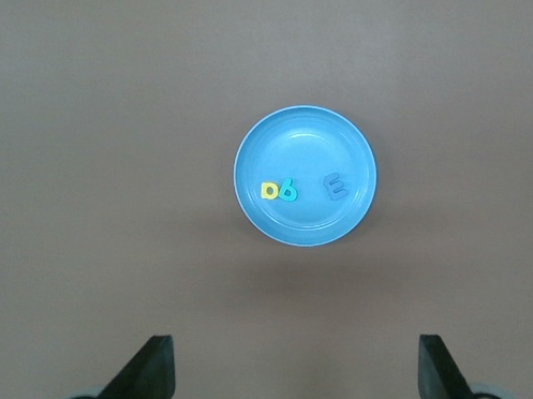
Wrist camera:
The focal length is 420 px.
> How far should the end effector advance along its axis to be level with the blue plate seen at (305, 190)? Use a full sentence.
The blue plate seen at (305, 190) lies ahead of the gripper tips, along the gripper axis, by 0.436m.
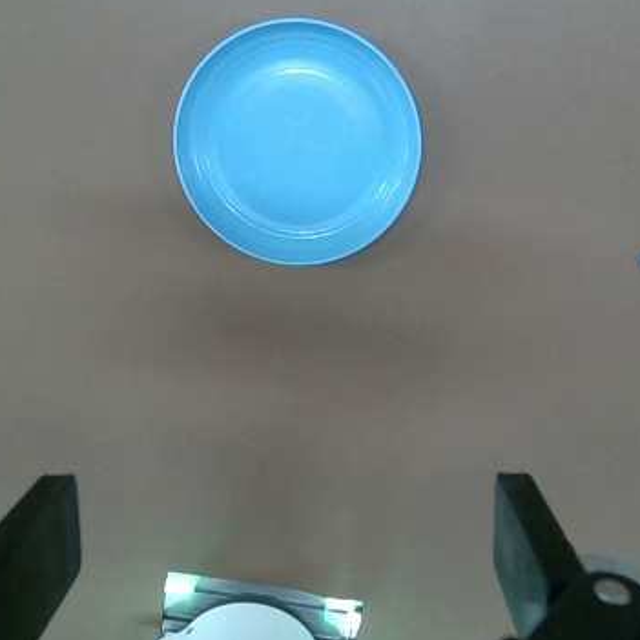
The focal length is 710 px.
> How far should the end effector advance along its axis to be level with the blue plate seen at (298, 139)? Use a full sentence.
The blue plate seen at (298, 139) lies ahead of the gripper tips, along the gripper axis, by 0.425m.
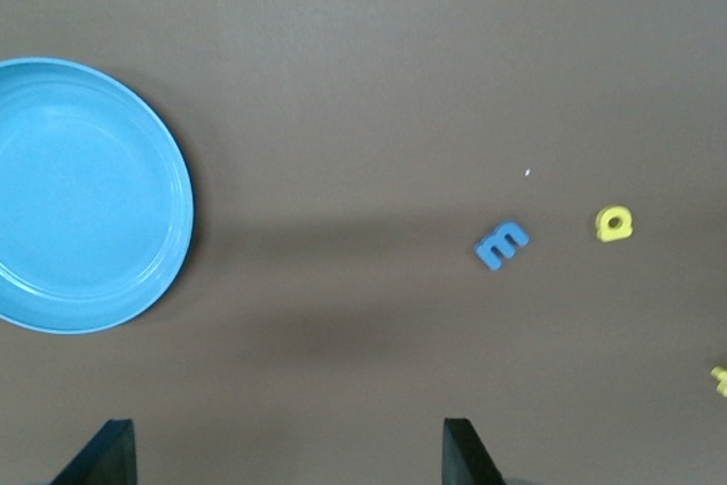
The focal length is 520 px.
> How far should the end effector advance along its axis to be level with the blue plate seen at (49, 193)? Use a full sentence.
The blue plate seen at (49, 193) lies ahead of the gripper tips, along the gripper axis, by 0.226m.
